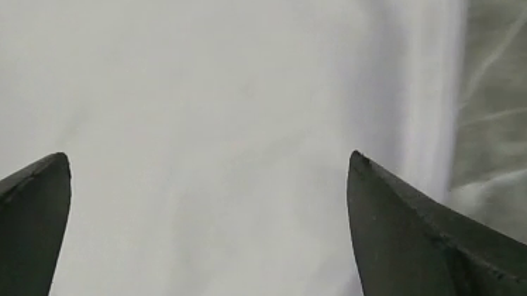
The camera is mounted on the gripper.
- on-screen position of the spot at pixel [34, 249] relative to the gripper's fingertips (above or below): below
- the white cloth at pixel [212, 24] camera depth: 312 millimeters
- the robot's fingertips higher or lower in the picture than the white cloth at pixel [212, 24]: lower
